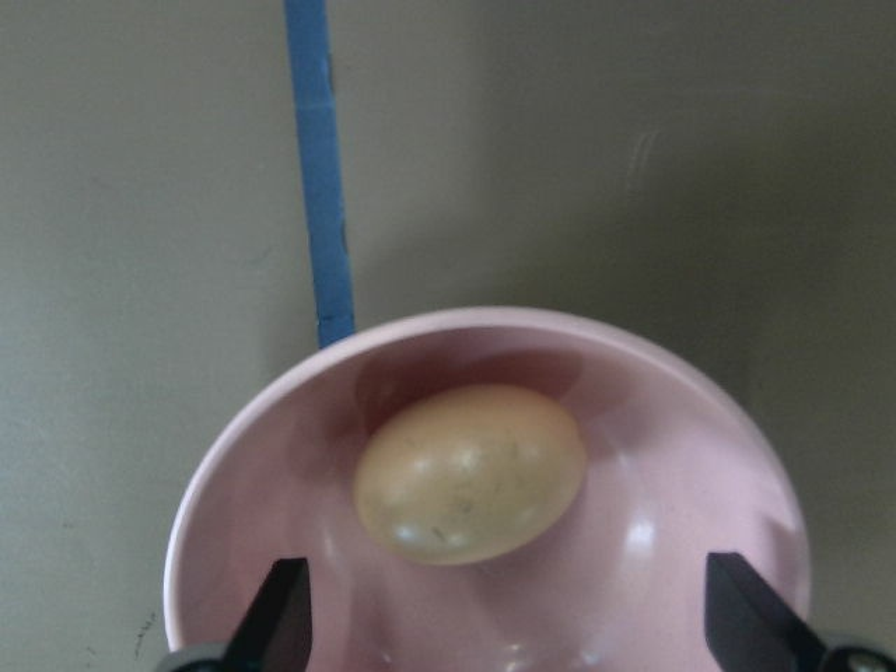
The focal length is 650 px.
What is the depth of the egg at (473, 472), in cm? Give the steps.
True size ≈ 5.9 cm
Edge pixels: (357, 511), (580, 437)
Apparent size = √((580 - 357)² + (511 - 437)²) = 235 px
Distance from the camera = focal length × true size / apparent size = 650 × 5.9 / 235 = 16.3 cm
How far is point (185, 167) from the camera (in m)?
0.167
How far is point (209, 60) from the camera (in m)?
0.161
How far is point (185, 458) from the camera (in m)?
0.186
